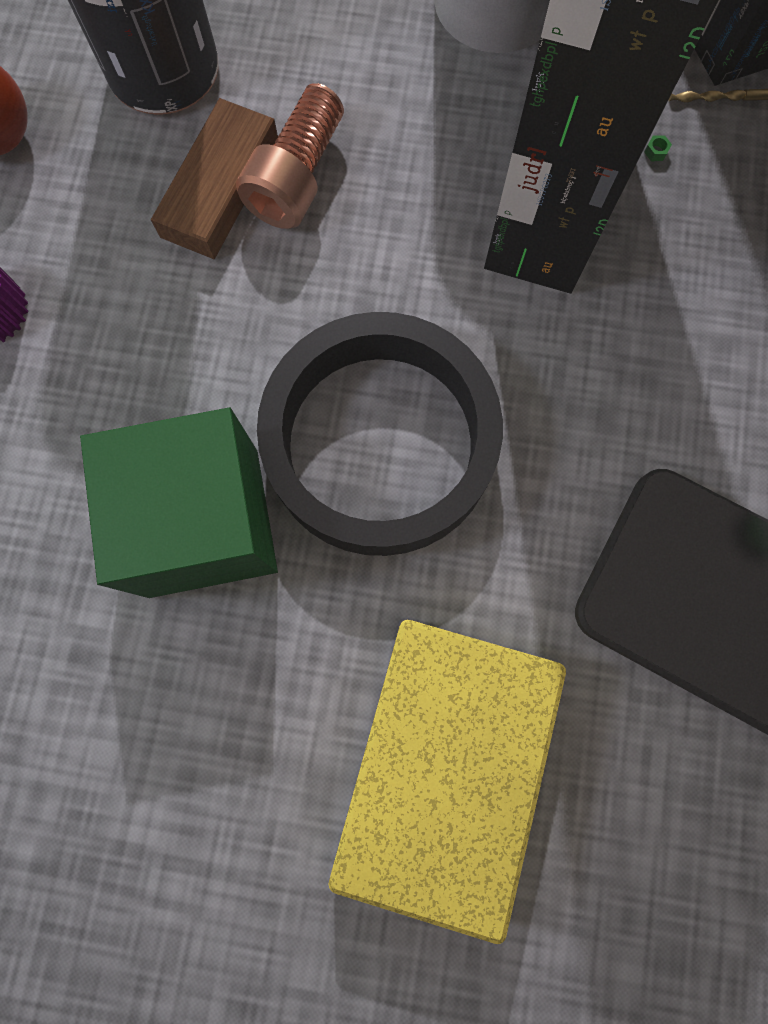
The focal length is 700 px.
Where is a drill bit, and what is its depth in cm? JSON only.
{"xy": [720, 95], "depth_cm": 32.6}
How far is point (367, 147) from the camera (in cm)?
32.5
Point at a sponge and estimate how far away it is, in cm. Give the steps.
Pixel: (449, 781)
Edges: (414, 918), (491, 643)
Size in the image = √((491 − 414)² + (918 − 643)²) = 286 px
Real size ≈ 9.5 cm
Distance from the camera = focal length × real size / size in the image = 700 × 9.5 / 286 = 23.3 cm
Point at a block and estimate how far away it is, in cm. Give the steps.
Pixel: (212, 179)
Edges: (179, 245), (252, 110)
Size in the image = √((252 − 179)² + (245 − 110)²) = 153 px
Real size ≈ 6.8 cm
Distance from the camera = focal length × real size / size in the image = 700 × 6.8 / 153 = 31.1 cm
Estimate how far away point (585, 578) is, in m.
0.284
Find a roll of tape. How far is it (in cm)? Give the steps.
Pixel: (367, 346)
Edges: (294, 517), (466, 345)
Size in the image = √((466 − 294)² + (517 − 345)²) = 243 px
Real size ≈ 9.6 cm
Distance from the camera = focal length × real size / size in the image = 700 × 9.6 / 243 = 27.7 cm
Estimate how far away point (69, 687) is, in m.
0.276
